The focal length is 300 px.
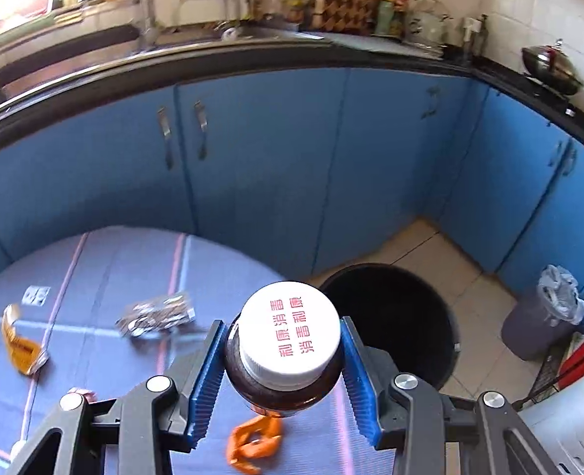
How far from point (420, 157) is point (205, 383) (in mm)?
1076

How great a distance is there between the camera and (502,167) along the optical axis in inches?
37.73

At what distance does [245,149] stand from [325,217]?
0.382 meters

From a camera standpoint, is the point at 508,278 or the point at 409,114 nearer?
the point at 409,114

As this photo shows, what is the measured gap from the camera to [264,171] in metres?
0.634

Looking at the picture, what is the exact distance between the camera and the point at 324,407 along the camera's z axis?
0.761 feet

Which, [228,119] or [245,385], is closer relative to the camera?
[245,385]

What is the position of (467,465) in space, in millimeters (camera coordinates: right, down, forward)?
(46, 57, 51)

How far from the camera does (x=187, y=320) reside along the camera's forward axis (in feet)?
0.898

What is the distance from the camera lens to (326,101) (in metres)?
0.611

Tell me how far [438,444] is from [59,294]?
0.388 m

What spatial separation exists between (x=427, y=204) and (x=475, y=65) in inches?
30.41

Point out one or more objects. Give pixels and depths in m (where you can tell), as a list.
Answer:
- orange wrapper [20, 342]
- white cap [289, 342]: 0.078 m
- liner [561, 294]
- foil blister pack [155, 313]: 0.254 m
- orange scrap [255, 443]: 0.193 m
- black bin [391, 313]: 0.491 m

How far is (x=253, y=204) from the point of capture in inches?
26.62

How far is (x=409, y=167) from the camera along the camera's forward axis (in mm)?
976

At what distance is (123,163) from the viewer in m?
0.428

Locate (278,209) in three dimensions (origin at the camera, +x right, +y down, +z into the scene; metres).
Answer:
(-0.033, -0.068, 0.740)
